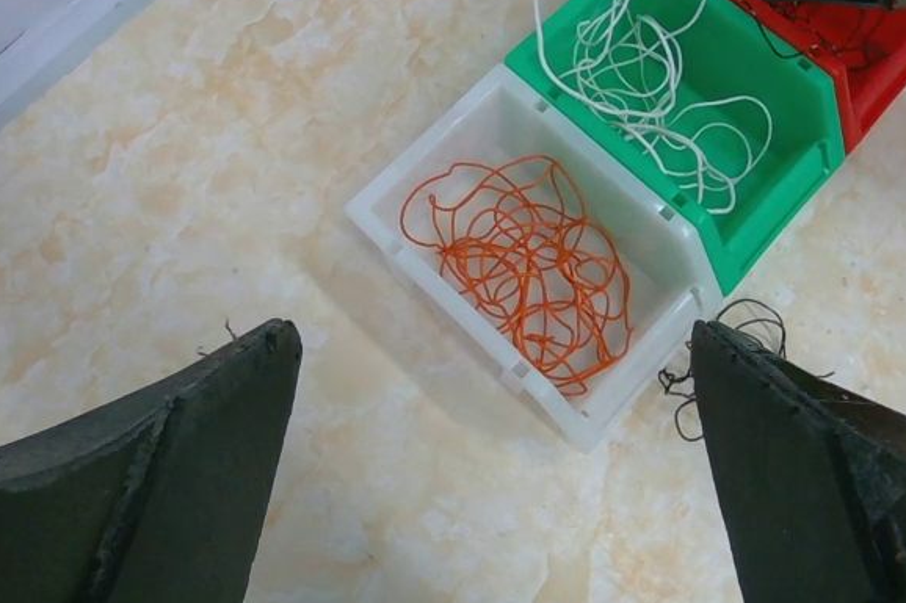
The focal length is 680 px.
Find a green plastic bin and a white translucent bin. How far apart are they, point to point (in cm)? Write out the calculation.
Green plastic bin: at (732, 64), depth ≈ 41.0 cm
White translucent bin: at (502, 126), depth ≈ 40.0 cm
Gap across the image ≈ 14.6 cm
Depth gap = 41.0 - 40.0 = 1.0 cm
Distance = √(gap across the image² + depth gap²) = √(14.6² + 1.0²) = 14.6 cm
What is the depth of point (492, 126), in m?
0.397
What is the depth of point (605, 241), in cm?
42.3
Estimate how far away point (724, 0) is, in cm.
38.8
